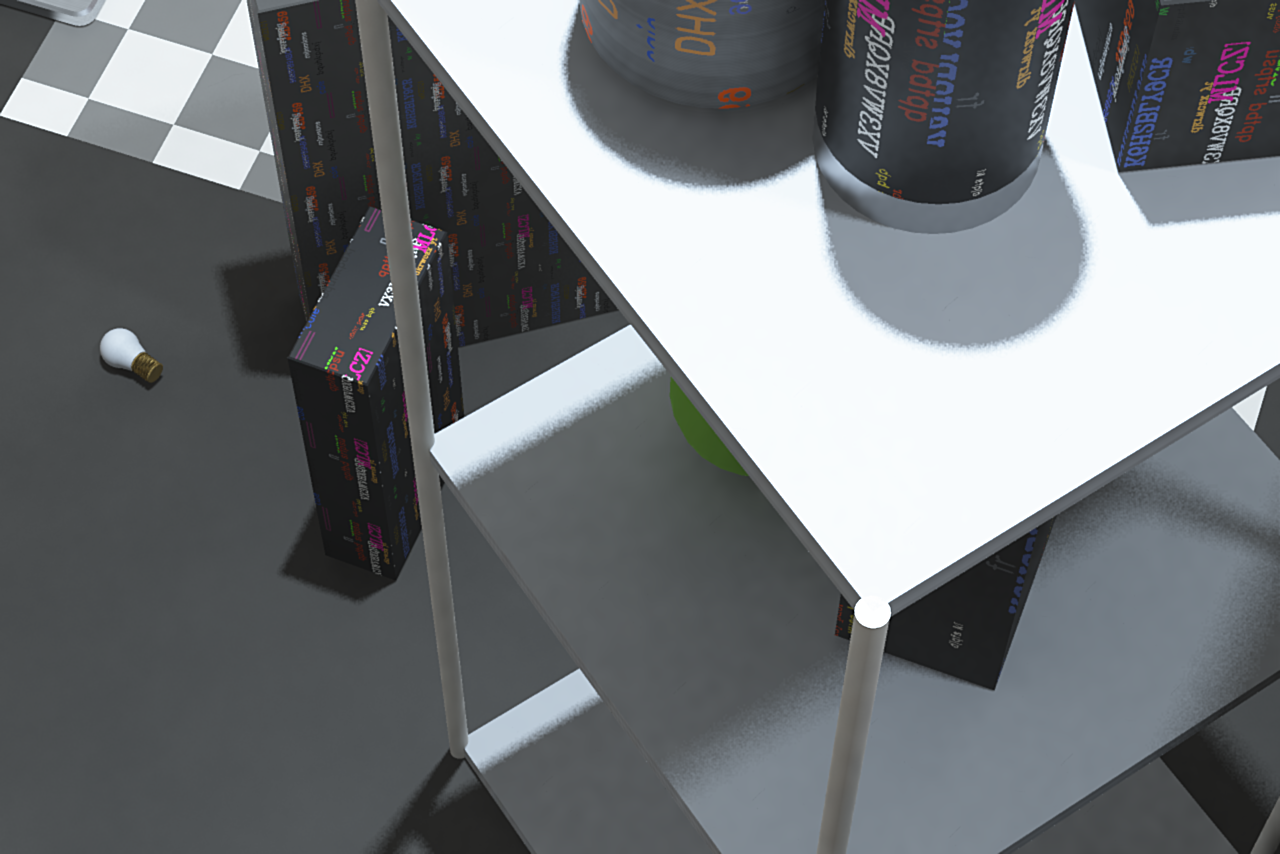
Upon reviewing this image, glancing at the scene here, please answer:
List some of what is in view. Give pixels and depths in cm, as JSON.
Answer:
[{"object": "box", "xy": [370, 396], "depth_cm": 126.2}]

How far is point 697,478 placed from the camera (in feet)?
3.624

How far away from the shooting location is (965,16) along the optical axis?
28.79 inches

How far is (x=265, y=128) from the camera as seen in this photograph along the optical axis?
1.553m

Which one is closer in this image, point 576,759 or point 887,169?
point 887,169

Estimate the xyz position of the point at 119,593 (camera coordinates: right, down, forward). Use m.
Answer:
(-0.258, 0.082, 1.410)

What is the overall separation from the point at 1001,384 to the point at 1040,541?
230 mm

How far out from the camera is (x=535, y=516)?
109.6 centimetres

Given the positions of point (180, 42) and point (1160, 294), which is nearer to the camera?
point (1160, 294)

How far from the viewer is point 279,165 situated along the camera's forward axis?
4.456 feet

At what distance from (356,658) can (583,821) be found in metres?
0.144

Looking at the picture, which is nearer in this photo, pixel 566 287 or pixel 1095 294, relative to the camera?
pixel 1095 294

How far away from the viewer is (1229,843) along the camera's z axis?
4.383 ft

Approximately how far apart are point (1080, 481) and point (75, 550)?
762 mm

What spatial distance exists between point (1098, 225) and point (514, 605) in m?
0.637

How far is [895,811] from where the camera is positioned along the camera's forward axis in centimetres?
103.5

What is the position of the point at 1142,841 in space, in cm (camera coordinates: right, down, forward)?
(23.6, 19.4, 133.6)

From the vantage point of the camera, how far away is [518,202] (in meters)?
1.386
